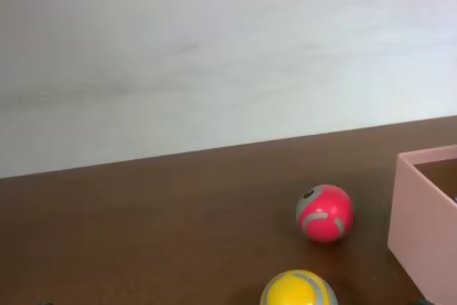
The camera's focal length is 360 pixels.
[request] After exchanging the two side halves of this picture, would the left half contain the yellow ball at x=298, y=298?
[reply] yes
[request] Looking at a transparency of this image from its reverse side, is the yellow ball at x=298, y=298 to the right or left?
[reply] left
